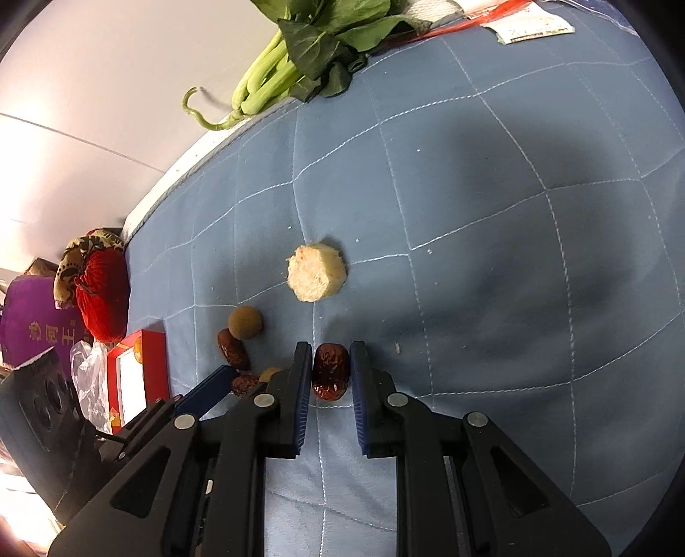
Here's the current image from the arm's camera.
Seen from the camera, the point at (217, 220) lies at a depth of 211 millimeters.
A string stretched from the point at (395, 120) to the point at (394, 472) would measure 184 millimeters.
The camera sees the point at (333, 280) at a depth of 126 millimeters.
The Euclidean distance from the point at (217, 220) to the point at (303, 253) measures 123 millimeters.
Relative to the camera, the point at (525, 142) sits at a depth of 83 millimeters.
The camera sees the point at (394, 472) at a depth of 98 millimeters.
